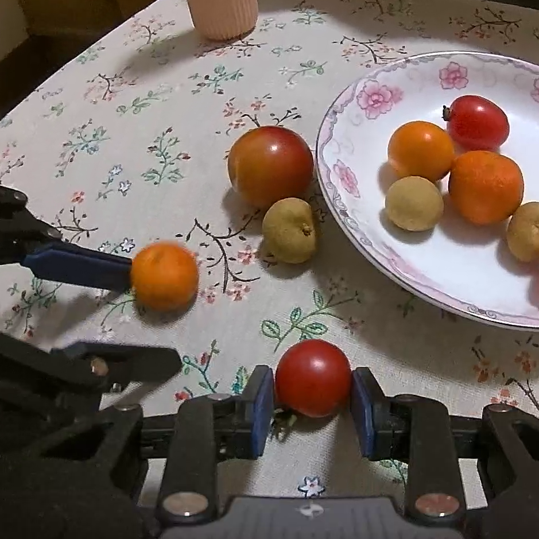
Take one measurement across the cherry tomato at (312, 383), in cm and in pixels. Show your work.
True span ≈ 2.7 cm
Edge pixels: (311, 418), (315, 339)
Span in pixels = √((315 - 311)² + (418 - 339)²) = 79 px
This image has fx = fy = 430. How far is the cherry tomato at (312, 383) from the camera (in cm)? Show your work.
Distance from the camera = focal length · true span / span in pixels = 430 · 2.7 / 79 = 14.7 cm
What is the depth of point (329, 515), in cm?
5.5
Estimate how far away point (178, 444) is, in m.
0.074
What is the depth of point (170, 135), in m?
0.266
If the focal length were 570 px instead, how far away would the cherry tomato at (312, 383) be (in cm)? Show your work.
Distance from the camera = focal length · true span / span in pixels = 570 · 2.7 / 79 = 19.5 cm
